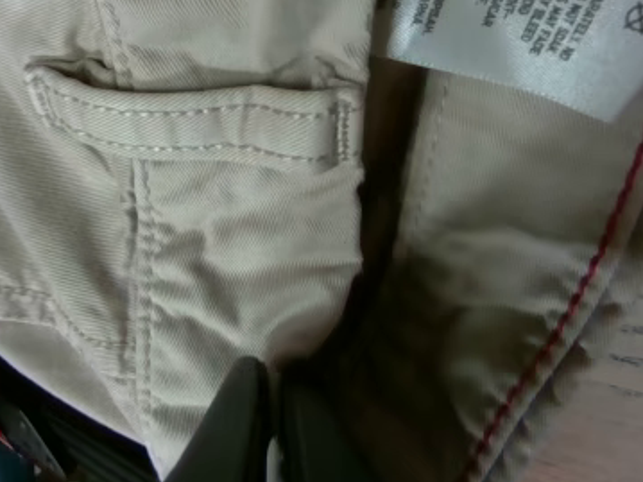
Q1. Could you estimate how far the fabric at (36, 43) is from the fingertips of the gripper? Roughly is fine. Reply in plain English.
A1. The fabric at (36, 43) lies roughly 9 centimetres from the fingertips.

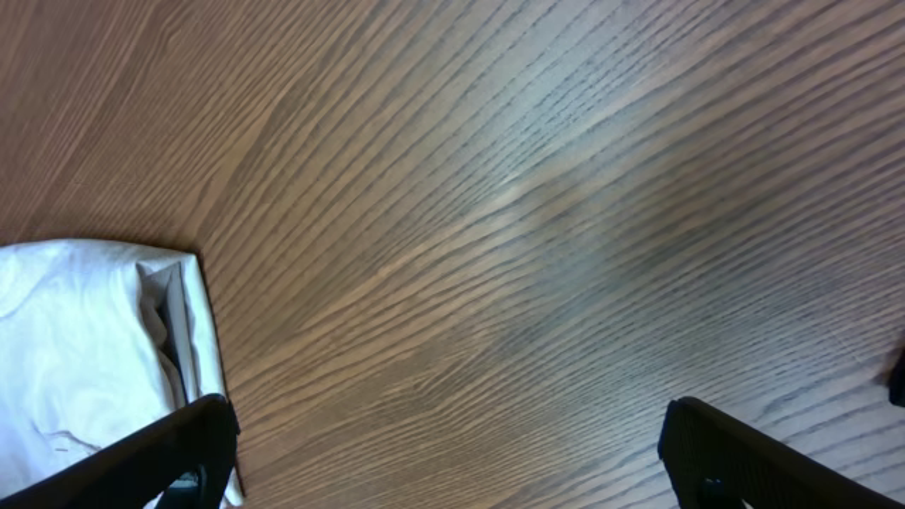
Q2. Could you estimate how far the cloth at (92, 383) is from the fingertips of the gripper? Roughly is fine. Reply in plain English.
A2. The cloth lies roughly 41 centimetres from the fingertips.

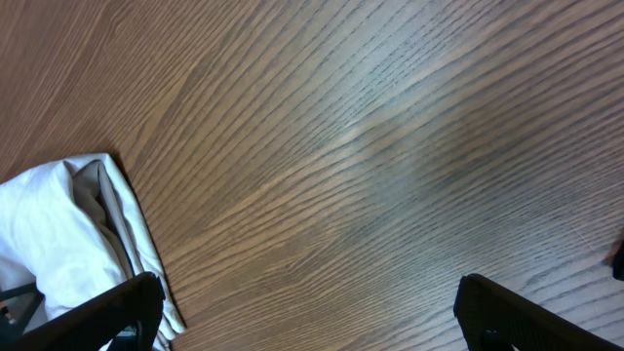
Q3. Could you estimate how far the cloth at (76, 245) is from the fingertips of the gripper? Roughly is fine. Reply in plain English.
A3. The cloth lies roughly 35 centimetres from the fingertips.

